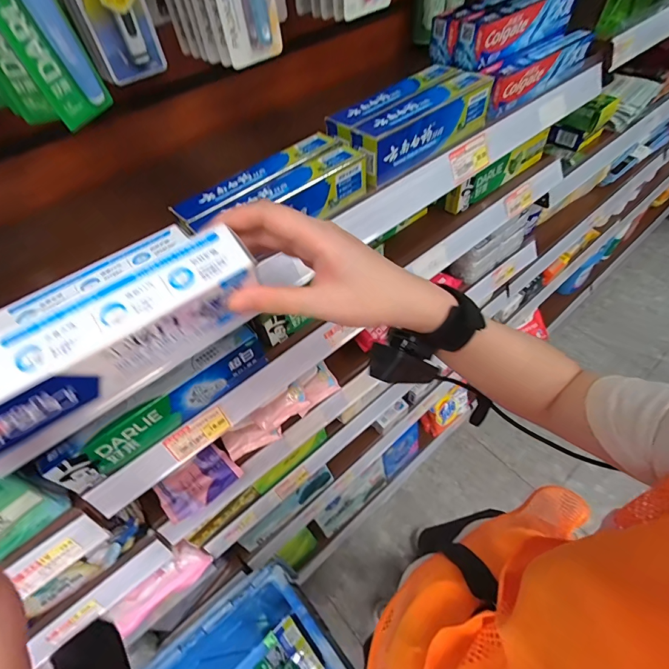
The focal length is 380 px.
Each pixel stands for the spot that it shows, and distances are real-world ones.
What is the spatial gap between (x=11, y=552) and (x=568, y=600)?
19.30 inches

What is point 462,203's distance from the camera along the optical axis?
0.585 m

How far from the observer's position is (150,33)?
0.331 meters

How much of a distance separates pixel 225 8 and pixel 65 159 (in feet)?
0.833

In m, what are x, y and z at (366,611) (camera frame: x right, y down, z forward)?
(0.103, 0.880, 1.200)

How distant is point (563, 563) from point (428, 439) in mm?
1125

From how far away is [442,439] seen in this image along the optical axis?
141.1cm

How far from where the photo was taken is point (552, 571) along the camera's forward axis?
251 millimetres

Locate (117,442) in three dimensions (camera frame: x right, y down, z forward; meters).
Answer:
(-0.220, 0.109, 0.382)

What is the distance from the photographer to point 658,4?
1.907 feet

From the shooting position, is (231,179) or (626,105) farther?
(626,105)

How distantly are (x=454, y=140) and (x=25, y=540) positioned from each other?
63.4 centimetres

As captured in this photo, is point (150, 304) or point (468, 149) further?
point (468, 149)

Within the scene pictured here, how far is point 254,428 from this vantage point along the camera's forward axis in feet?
1.861

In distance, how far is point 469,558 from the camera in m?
0.452

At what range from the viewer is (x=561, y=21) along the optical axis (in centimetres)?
50.8

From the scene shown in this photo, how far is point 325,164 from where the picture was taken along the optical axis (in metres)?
0.368

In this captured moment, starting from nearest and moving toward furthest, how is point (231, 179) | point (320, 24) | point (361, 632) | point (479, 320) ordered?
point (479, 320)
point (231, 179)
point (320, 24)
point (361, 632)

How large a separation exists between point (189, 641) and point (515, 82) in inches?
35.35

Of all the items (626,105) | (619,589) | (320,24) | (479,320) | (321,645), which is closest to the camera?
(619,589)

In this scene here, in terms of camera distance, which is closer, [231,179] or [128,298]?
[128,298]

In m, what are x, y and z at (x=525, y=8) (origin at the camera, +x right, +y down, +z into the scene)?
(0.229, -0.390, 0.452)

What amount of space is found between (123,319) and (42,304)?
0.119m
